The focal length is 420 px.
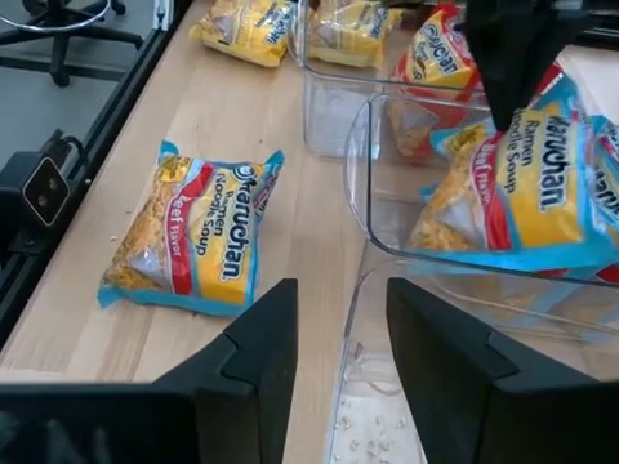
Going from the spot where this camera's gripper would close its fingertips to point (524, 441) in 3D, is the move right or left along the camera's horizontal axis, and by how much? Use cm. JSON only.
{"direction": "right", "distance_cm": 1.8}

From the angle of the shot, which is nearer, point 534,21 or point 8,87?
point 534,21

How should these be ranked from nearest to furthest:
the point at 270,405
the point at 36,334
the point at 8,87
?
the point at 270,405, the point at 36,334, the point at 8,87

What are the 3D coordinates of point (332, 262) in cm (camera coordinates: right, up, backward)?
(1.9, -2.6, -35.5)

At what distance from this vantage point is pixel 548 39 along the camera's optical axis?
0.261 m

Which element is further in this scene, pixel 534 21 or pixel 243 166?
pixel 243 166

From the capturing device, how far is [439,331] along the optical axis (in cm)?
7.5

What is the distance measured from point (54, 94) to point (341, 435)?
1934mm

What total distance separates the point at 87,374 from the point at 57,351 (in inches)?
1.15

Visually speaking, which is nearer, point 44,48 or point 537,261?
point 537,261

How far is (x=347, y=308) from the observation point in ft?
1.087

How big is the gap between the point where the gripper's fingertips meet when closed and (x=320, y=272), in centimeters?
23.9

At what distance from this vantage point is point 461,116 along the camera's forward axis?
0.374 meters

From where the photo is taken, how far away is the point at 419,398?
0.085 metres

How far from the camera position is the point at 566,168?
0.814ft

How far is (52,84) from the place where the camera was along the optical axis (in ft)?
5.750

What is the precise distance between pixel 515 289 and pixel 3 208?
37.4 cm

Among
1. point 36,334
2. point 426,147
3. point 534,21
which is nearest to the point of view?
point 534,21

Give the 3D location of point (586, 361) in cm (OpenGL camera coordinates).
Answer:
(21.4, -10.0, -32.4)

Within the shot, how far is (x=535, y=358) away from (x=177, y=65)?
0.530 metres

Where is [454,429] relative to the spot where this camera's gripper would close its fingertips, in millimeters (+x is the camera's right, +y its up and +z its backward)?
(16, -16, 38)

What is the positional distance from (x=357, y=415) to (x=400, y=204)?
0.655ft

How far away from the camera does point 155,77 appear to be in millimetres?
484

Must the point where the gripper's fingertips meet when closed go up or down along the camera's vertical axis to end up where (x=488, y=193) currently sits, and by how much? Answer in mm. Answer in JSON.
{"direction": "up", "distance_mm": 43}

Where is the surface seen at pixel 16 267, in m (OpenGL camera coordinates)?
(-0.229, -0.028, -0.321)

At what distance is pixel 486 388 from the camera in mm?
61

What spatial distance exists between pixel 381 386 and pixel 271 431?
0.816ft
